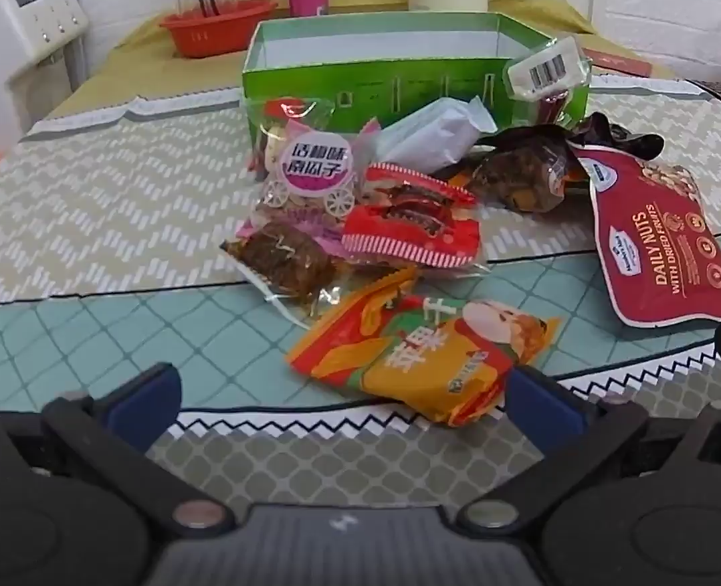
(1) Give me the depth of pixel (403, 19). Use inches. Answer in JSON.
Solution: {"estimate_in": 19.1}
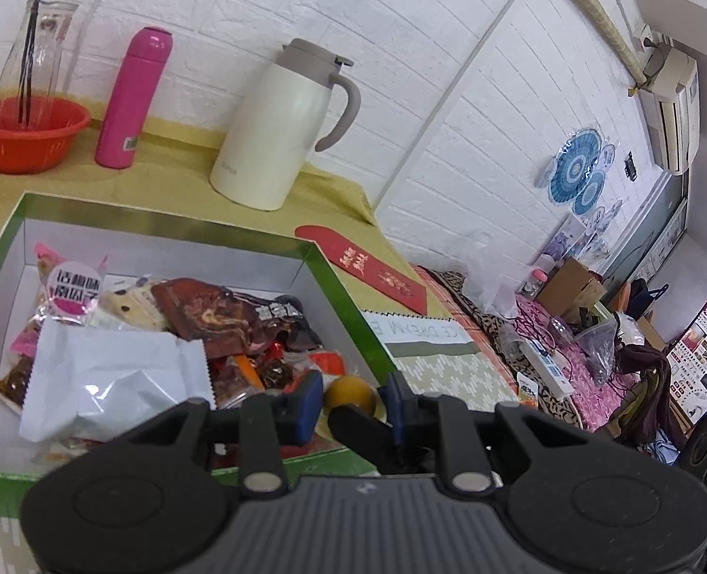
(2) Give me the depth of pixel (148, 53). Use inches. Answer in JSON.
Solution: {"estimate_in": 12.5}
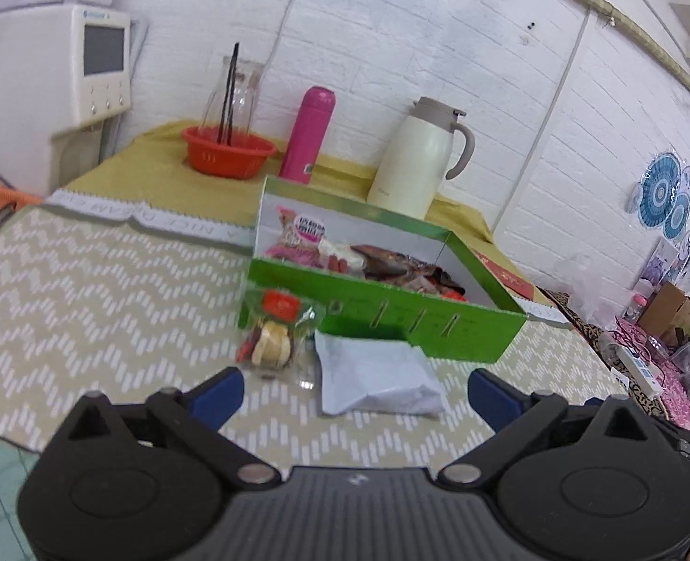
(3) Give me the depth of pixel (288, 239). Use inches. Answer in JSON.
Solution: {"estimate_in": 14.2}
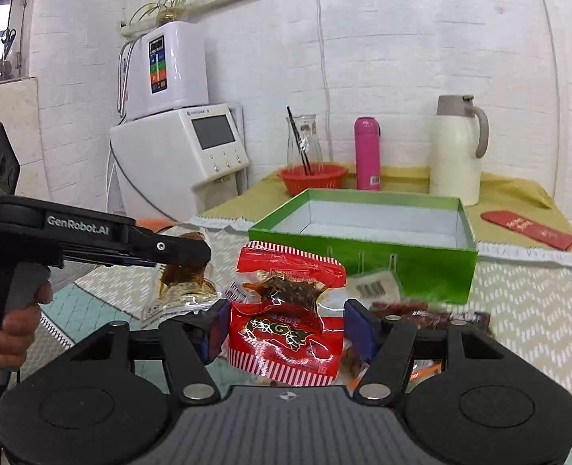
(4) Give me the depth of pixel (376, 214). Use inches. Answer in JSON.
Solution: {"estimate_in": 19.8}
